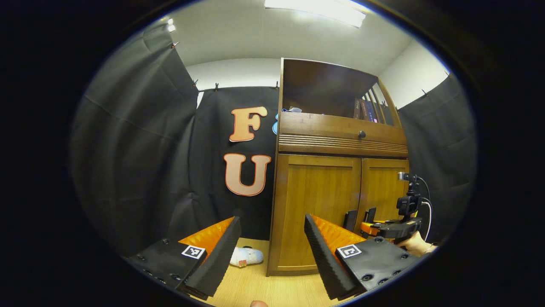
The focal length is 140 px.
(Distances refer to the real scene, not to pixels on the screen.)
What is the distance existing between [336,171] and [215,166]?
2.750 feet

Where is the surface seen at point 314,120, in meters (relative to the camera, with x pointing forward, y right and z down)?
(0.422, 0.142, -0.133)

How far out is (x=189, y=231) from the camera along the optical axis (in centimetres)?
68.2

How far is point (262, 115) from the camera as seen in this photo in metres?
0.992

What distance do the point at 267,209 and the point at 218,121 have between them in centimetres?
85.3

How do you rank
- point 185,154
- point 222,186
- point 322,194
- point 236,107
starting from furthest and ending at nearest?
point 236,107, point 222,186, point 185,154, point 322,194

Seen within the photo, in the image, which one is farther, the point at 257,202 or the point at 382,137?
the point at 257,202

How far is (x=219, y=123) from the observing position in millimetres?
1002

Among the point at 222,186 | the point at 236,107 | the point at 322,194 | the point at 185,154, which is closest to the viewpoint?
the point at 322,194

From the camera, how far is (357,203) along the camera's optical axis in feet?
1.212

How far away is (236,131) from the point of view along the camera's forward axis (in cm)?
97.5

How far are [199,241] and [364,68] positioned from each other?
9.798 ft

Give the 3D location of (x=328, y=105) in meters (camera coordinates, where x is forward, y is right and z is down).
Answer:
(0.844, 0.402, -0.407)

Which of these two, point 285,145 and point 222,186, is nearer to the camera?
point 285,145

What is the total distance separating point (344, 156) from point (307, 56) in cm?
245.1

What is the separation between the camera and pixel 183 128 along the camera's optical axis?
32.62 inches

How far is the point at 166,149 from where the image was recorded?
0.648 meters

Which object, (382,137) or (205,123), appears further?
(205,123)

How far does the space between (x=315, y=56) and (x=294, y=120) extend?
2.389 meters

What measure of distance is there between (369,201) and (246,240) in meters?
0.843

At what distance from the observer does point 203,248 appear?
6.7 centimetres

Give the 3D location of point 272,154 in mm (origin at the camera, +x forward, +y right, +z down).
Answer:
(919, 4, -12)

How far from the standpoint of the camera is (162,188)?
59.6cm
